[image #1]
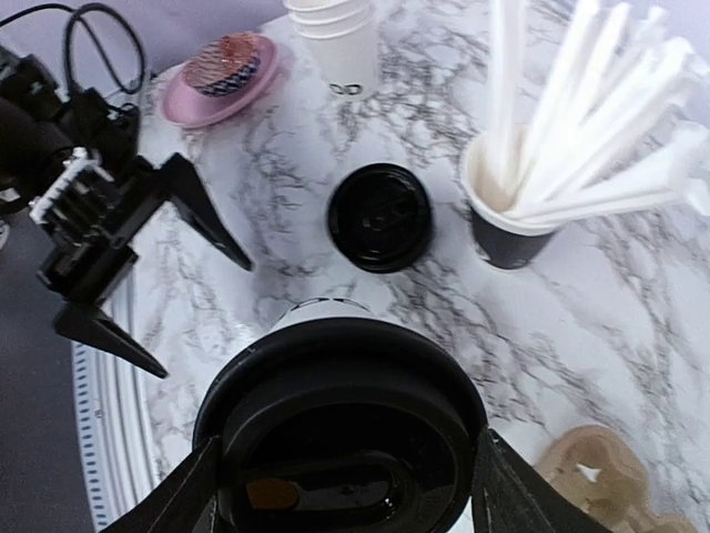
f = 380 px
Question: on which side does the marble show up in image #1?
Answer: Right

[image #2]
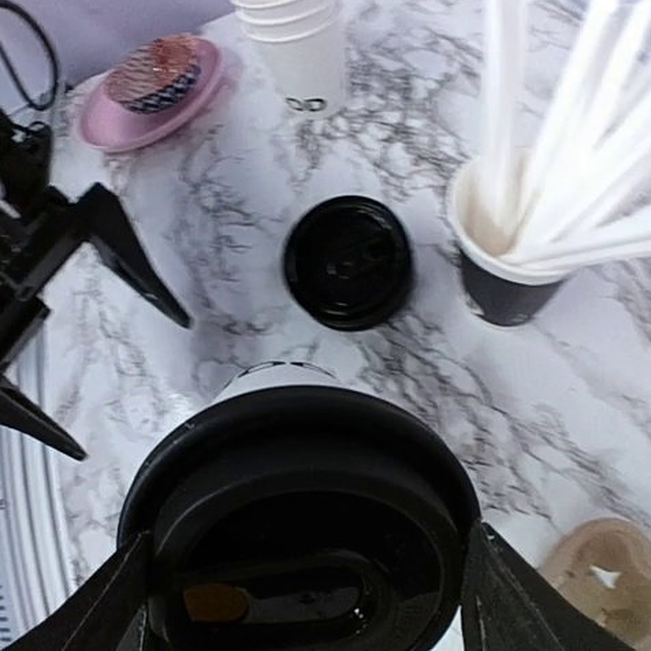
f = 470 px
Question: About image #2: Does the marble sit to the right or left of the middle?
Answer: Right

